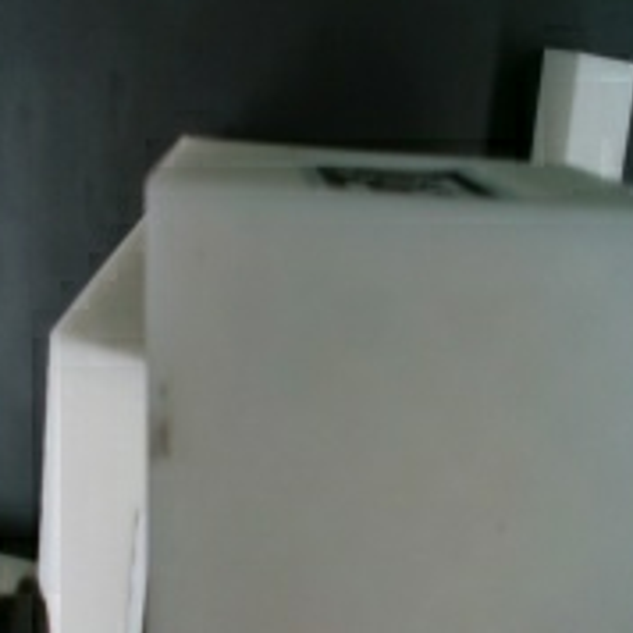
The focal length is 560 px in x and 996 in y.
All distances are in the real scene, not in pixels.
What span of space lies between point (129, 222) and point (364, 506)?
0.19 meters

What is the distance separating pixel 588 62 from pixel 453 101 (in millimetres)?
48

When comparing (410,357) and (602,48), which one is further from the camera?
(602,48)

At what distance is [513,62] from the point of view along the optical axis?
22.5cm

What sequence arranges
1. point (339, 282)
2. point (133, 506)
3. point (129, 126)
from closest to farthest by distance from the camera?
point (339, 282) → point (133, 506) → point (129, 126)

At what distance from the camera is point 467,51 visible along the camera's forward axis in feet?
0.73

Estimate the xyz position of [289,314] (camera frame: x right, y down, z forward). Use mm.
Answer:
(-3, 0, 54)

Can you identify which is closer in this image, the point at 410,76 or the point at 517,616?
the point at 517,616

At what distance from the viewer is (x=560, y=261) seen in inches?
2.16

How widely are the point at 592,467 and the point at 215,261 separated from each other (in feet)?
0.13

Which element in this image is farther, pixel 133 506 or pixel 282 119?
pixel 282 119

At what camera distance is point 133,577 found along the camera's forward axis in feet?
0.35

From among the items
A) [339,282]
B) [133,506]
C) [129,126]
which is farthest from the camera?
[129,126]

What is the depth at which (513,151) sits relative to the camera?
23.0 centimetres

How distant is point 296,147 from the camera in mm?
227

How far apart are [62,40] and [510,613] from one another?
213mm

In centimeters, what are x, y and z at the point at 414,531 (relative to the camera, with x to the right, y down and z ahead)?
(1.0, 1.3, 5.8)

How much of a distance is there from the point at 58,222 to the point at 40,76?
33 millimetres

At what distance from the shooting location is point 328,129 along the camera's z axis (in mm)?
227

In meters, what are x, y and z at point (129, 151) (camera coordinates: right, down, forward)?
(-0.076, -0.038, 0.225)

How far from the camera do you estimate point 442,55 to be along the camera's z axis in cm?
22.4

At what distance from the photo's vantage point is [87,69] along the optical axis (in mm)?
220

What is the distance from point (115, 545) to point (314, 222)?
0.07m
